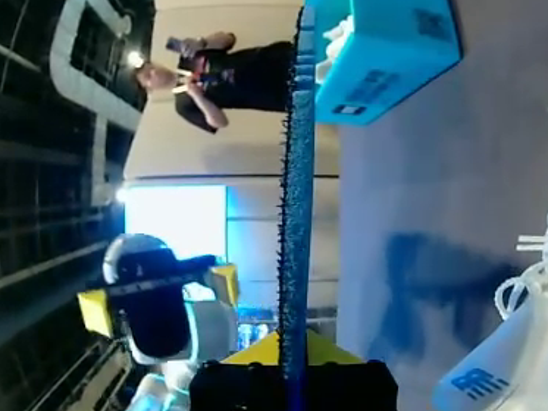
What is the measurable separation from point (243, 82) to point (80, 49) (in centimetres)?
401.7

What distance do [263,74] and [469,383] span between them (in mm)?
1807

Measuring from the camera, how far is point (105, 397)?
4.429 m

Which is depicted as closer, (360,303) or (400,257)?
(400,257)

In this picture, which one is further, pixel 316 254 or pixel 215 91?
pixel 316 254

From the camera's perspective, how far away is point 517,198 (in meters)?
0.224

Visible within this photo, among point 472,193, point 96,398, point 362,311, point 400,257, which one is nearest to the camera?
point 472,193

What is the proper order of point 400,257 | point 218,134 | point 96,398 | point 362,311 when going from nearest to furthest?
point 400,257 → point 362,311 → point 218,134 → point 96,398

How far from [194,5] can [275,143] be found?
56.31 inches

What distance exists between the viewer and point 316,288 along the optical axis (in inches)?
82.42

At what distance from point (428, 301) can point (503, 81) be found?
309mm

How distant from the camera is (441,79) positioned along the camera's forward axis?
1.134 ft

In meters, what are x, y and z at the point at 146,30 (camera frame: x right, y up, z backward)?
(-2.474, 3.347, -4.855)

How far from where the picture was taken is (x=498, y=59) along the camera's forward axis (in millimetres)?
229

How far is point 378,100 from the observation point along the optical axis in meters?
0.479

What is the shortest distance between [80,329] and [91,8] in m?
5.373

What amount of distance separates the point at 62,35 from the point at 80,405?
5.933 meters

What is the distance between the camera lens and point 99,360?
14.958 ft

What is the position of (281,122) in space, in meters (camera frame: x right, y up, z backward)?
(0.044, 0.539, -1.960)

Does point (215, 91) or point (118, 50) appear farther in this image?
point (118, 50)

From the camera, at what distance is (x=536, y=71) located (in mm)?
180

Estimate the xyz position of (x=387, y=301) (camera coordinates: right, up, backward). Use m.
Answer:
(0.211, -0.180, -0.532)

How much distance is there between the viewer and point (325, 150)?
1.973 metres
